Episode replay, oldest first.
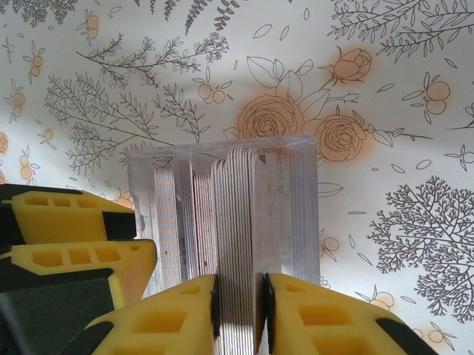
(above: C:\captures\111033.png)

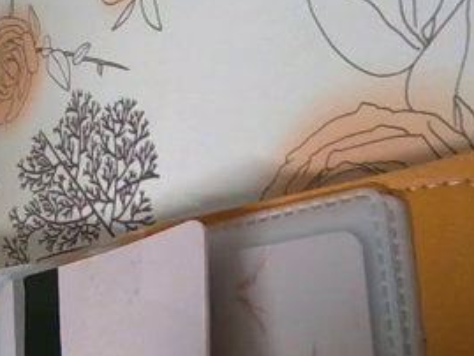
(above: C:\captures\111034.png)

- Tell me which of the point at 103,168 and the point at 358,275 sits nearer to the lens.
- The point at 358,275.
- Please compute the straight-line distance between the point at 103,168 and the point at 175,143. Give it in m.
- 0.020 meters.
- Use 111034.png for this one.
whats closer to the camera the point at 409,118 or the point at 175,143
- The point at 409,118.
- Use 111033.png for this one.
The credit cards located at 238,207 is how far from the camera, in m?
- 0.089 meters.
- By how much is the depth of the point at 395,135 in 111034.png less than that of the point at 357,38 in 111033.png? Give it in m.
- 0.058 meters.
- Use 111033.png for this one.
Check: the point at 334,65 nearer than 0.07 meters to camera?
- No.
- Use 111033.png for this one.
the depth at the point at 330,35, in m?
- 0.159 meters.
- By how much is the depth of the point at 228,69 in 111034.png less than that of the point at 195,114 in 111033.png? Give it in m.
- 0.070 meters.
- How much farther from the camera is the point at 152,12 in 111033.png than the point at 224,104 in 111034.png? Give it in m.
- 0.074 meters.
